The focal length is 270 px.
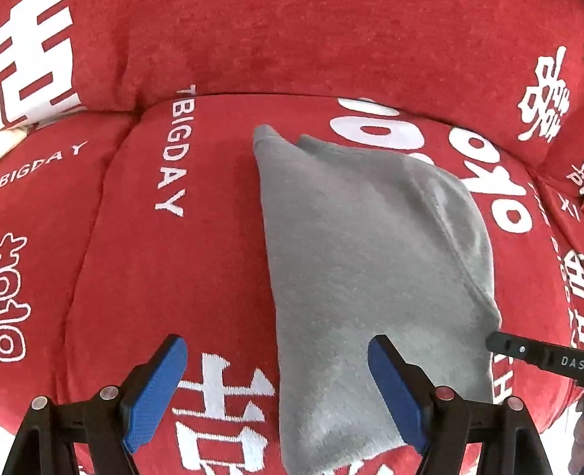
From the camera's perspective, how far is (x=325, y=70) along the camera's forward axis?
0.295 meters

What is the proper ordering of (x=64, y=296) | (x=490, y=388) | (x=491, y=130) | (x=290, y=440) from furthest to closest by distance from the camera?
(x=491, y=130)
(x=64, y=296)
(x=490, y=388)
(x=290, y=440)

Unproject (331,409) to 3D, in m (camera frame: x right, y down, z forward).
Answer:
(0.028, 0.113, 0.152)

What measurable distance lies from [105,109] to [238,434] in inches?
18.37

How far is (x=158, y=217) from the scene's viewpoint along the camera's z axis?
0.830 feet

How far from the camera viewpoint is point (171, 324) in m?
0.209

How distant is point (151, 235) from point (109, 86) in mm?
248

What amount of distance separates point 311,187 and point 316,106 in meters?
0.194

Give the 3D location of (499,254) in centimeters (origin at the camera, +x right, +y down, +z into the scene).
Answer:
(27.2, 1.4, 27.6)

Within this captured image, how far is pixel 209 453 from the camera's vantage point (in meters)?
0.172

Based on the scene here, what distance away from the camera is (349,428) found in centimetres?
15.3

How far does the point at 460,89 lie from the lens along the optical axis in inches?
11.31

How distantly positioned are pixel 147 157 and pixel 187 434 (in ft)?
1.013

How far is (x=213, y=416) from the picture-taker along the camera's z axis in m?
0.182

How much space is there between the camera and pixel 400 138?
0.338 metres

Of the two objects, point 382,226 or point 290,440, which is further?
point 382,226

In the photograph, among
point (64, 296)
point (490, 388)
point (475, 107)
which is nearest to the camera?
point (490, 388)

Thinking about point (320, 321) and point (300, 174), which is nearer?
point (320, 321)

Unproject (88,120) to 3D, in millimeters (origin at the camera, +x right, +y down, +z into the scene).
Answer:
(-320, -200, 315)

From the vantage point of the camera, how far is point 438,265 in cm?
20.0

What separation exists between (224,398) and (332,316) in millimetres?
117

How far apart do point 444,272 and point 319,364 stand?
129 mm
